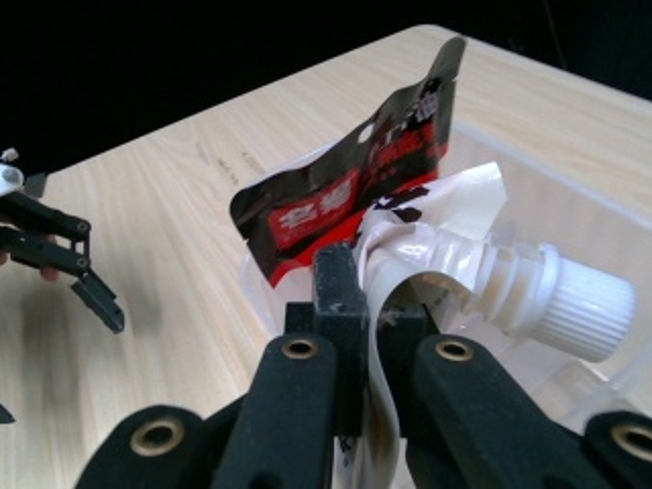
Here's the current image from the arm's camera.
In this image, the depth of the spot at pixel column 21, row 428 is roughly 0.256 meters.
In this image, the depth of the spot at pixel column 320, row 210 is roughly 0.183 meters.
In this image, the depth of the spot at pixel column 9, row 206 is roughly 0.253 meters.
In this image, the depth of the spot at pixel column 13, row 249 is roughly 0.249 meters.
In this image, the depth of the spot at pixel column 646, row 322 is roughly 0.201 meters.
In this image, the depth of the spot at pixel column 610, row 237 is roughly 0.199 meters.
